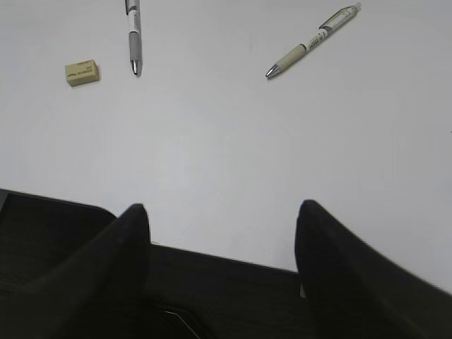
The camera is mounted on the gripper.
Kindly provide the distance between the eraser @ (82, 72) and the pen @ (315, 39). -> 10.1in.
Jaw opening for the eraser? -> 1.0in.
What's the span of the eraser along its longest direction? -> 1.4in.
